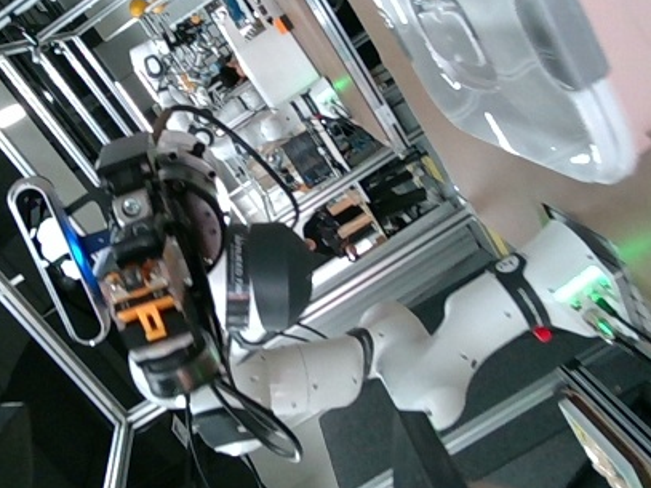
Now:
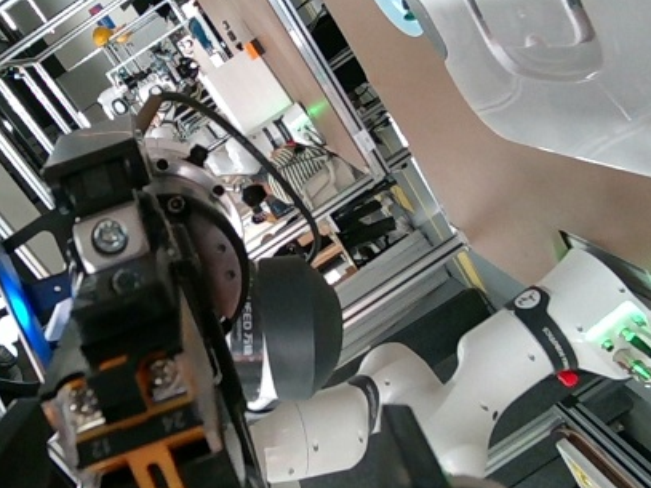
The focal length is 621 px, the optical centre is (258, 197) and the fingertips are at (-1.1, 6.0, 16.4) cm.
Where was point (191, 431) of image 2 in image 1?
[167, 299]
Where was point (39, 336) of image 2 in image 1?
[89, 272]
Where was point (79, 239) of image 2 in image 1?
[115, 207]
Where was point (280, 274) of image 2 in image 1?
[264, 233]
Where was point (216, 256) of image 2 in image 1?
[203, 220]
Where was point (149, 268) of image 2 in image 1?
[151, 223]
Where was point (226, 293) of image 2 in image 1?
[210, 244]
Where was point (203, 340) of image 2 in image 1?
[188, 268]
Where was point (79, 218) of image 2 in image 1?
[115, 196]
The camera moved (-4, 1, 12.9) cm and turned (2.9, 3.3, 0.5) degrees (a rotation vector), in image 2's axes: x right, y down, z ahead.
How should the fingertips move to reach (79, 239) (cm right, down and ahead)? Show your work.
In image 1: (115, 207)
Lens distortion: small
Corrected for the turn = (115, 207) rotated by (-2.9, -3.3, -0.5) degrees = (77, 240)
Shift in x = 77 - 79 = -2 px, too small to triangulate
Depth ≈ 15.2 cm
Right of the camera = (x - centre x) × depth / focal length = (79 - 258) × 15.2 / 621 = -4.4 cm
Down from the camera = (y - centre y) × depth / focal length = (239 - 197) × 15.2 / 621 = 1.0 cm
Offset = (right, down, depth) - fingertips = (-4.4, 1.0, 15.2) - (-1.1, 6.0, 16.4) = (-3.3, -5.0, -1.2) cm
Between the fingers? no
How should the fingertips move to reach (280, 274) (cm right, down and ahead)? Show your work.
In image 1: (264, 233)
Lens distortion: small
Corrected for the turn = (264, 233) rotated by (-2.9, -3.3, -0.5) degrees = (229, 265)
Shift in x = 229 - 280 = -51 px
Pixels from centre = 229 - 258 = -29 px
Depth = (focal length × move right - pixels from centre × move ahead) / shift = (621 × (-4) - (-29) × 12.9) / (-51) = (-2484 - (-374.1)) / (-51) = -2109.9 / (-51) = 41.4 cm
Right of the camera = (x - centre x) × depth / focal length = (280 - 258) × 41.4 / 621 = 1.5 cm
Down from the camera = (y - centre y) × depth / focal length = (274 - 197) × 41.4 / 621 = 5.1 cm
Offset = (right, down, depth) - fingertips = (1.5, 5.1, 41.4) - (-1.1, 6.0, 16.4) = (2.6, -0.9, 25.0) cm
Between the fingers? no
